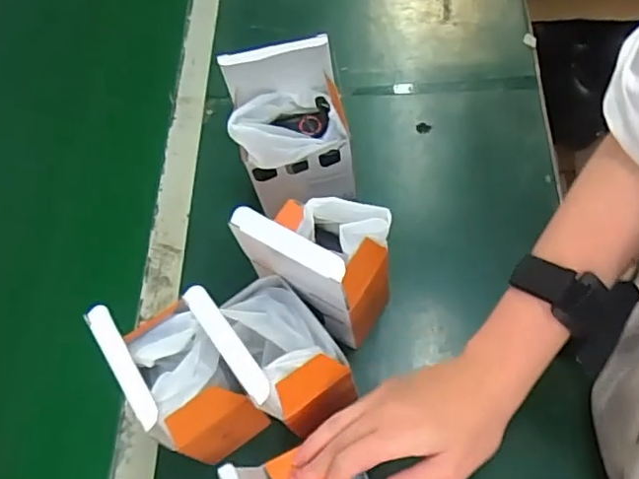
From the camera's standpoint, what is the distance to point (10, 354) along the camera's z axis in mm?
1172

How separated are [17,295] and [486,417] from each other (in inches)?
41.80

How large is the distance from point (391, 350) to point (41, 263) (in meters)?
0.885

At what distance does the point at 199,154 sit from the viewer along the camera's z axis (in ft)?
2.227

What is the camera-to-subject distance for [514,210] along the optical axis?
1.965ft

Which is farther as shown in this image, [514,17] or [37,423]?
[37,423]

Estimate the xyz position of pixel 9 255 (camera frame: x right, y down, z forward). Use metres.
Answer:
(-0.595, 0.031, 1.153)

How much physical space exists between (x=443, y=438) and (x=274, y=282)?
0.186 metres

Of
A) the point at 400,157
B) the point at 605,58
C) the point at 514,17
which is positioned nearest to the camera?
the point at 400,157

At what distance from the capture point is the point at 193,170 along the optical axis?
0.668 metres

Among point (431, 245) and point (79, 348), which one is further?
point (79, 348)

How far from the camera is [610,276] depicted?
0.352 meters

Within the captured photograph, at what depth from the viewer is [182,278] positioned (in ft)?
1.994

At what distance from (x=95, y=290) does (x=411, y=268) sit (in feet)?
2.855

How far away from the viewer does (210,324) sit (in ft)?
1.281

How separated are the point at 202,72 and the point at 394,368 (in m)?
0.439

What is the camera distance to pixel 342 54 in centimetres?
71.0

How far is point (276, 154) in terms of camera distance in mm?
501

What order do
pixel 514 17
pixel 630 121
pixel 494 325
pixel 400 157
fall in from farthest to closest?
pixel 514 17 > pixel 400 157 > pixel 494 325 > pixel 630 121

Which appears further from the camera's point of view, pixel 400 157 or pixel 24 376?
pixel 24 376

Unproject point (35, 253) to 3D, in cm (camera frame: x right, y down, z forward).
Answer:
(-55.6, 2.8, 117.6)

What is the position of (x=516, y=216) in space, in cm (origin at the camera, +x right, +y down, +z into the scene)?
(20.6, -2.4, 59.7)

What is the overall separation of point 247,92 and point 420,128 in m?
0.219
